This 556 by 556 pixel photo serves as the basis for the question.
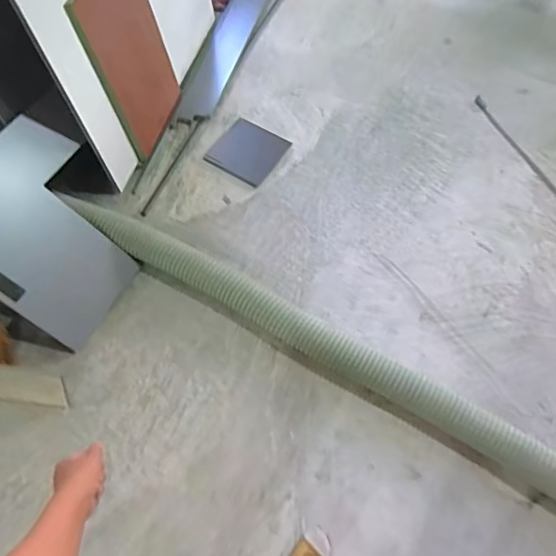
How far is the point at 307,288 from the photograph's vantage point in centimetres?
149.2

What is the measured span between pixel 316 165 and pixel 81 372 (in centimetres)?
97.5

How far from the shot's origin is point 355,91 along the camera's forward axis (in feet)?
5.983

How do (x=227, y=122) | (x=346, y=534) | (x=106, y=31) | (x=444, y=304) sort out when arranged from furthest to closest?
(x=227, y=122) → (x=444, y=304) → (x=106, y=31) → (x=346, y=534)

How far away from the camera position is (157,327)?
140.4 cm

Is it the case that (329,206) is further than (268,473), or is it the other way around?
(329,206)

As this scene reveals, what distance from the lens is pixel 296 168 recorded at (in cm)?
167.9

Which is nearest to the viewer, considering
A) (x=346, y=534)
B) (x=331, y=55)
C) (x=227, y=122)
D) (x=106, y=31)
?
(x=346, y=534)

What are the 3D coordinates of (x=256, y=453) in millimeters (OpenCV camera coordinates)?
(-56, 452, 1283)

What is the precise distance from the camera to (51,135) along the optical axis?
1354 mm

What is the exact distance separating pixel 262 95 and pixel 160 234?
2.085ft

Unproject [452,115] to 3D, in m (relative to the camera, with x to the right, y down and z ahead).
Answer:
(0.618, -0.576, 1.790)

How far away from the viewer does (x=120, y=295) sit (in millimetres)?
1425

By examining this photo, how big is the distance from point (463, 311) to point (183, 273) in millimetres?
843

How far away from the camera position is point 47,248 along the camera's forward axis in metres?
1.416

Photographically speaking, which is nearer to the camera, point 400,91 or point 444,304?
point 444,304

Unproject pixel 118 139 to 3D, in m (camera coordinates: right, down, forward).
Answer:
(-0.475, -0.414, 1.492)

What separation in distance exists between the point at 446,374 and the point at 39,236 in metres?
1.204

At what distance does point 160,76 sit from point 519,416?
145.3 centimetres

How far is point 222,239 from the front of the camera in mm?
1556

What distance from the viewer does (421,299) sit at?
4.914 ft

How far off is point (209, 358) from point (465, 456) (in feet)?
2.397
